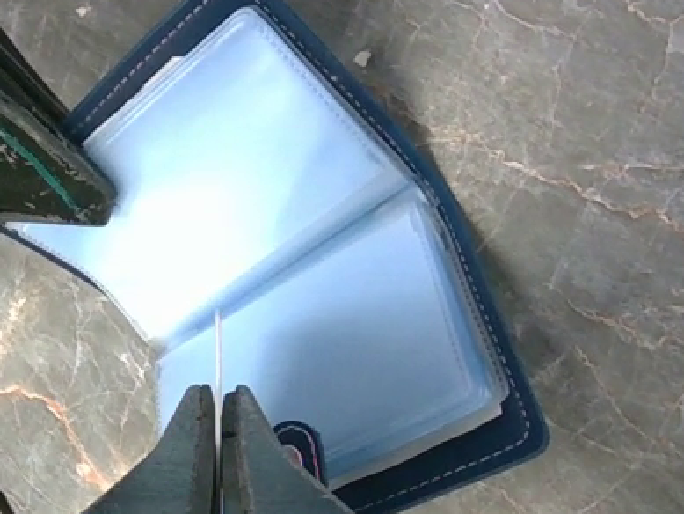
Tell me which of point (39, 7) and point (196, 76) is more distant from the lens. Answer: point (39, 7)
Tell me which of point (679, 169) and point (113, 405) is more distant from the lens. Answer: point (113, 405)
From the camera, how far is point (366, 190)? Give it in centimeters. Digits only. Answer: 18.9
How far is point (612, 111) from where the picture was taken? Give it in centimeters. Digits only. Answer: 19.4
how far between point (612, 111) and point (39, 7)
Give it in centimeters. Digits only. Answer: 19.4
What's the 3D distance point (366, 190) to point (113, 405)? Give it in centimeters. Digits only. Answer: 12.8
